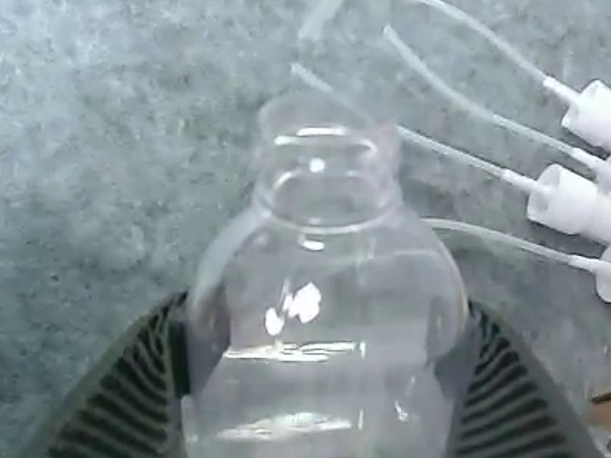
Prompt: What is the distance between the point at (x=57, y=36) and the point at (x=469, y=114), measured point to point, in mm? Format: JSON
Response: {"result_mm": 152}

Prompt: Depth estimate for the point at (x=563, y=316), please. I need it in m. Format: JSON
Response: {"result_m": 0.25}

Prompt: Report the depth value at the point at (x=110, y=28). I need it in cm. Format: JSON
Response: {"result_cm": 25}

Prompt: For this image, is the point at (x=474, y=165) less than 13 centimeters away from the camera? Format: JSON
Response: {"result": false}

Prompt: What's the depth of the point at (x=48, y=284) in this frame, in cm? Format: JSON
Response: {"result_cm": 21}

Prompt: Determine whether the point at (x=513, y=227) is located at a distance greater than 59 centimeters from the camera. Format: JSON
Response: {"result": false}

